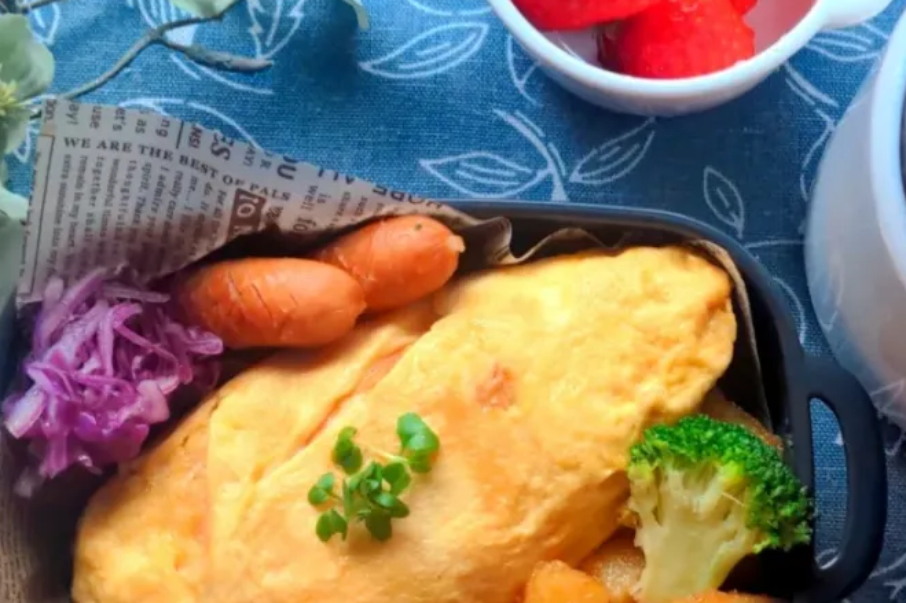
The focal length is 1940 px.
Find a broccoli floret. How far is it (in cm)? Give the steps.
Location: (708, 504)
Edges: (642, 551), (778, 453)
Size in pixels = sqrt((778 - 642)^2 + (551 - 453)^2) = 168 px
Physical size ≈ 3.4 cm
Depth = focal length * physical size / size in pixels = 1940 * 3.4 / 168 = 39.3 cm
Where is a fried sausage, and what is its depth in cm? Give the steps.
Location: (271, 301)
Edges: (175, 297), (362, 305)
Size in pixels = sqrt((362 - 175)^2 + (305 - 297)^2) = 187 px
Physical size ≈ 3.9 cm
Depth = focal length * physical size / size in pixels = 1940 * 3.9 / 187 = 40.5 cm
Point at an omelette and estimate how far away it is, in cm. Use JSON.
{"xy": [469, 533], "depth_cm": 39.4}
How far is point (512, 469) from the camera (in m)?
0.396
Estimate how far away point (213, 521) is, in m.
0.399
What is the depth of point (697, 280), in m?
0.408
